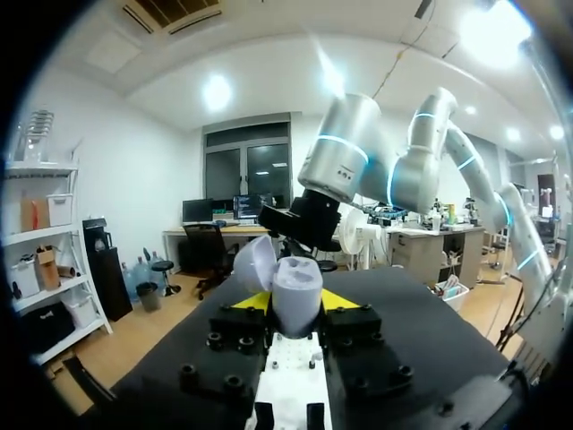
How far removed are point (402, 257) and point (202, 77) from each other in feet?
9.101

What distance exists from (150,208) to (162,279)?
0.975 m

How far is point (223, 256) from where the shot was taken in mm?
1801

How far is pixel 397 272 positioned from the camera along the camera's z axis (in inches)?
23.85

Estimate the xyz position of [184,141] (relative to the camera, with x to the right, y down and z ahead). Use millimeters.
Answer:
(-1972, -1396, 2753)

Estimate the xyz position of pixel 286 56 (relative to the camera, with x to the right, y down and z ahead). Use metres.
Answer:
(-0.090, -1.631, 1.373)

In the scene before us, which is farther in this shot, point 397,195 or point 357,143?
point 397,195

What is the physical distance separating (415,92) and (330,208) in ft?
8.939

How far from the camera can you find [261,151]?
302.3 centimetres

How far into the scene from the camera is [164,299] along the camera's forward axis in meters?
1.647

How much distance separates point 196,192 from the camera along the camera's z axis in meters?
3.077

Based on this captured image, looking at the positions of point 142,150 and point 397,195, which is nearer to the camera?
point 397,195

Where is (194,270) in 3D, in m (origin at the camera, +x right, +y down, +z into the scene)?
(-1.612, 0.821, 2.650)

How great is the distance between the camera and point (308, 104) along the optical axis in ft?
8.088

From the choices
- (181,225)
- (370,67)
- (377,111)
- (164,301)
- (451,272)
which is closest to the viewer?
(377,111)

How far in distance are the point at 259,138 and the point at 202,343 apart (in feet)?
10.432

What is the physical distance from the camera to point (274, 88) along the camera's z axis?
1985 mm

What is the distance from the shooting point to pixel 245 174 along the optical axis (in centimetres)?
307.1

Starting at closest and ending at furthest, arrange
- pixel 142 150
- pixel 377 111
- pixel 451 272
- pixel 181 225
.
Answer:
pixel 377 111
pixel 451 272
pixel 142 150
pixel 181 225

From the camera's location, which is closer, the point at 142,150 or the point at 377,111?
the point at 377,111

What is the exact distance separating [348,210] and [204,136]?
10.278 feet

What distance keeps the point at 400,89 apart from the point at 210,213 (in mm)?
3223

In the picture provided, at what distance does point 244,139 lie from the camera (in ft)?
9.879
